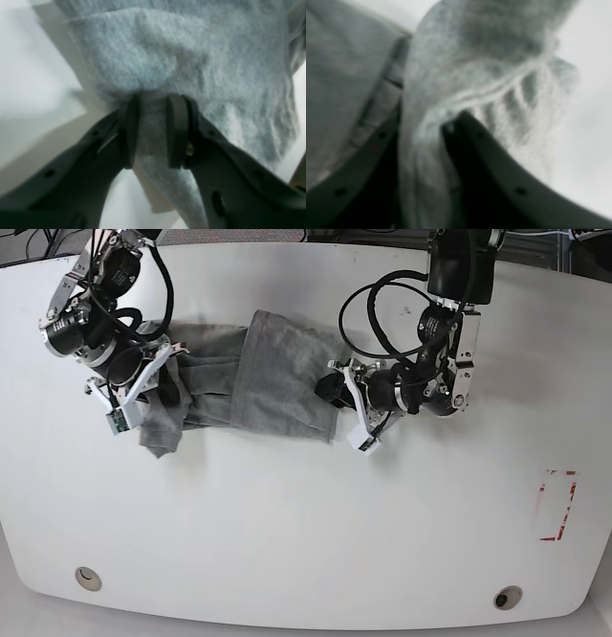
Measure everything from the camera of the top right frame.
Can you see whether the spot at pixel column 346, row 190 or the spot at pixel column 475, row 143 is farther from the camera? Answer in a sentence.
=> Of the spot at pixel column 346, row 190 and the spot at pixel column 475, row 143, the one with the larger depth is the spot at pixel column 475, row 143.
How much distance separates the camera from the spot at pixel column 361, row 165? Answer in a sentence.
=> The distance from the camera to the spot at pixel column 361, row 165 is 2.6 inches.
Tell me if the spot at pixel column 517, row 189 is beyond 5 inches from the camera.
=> no
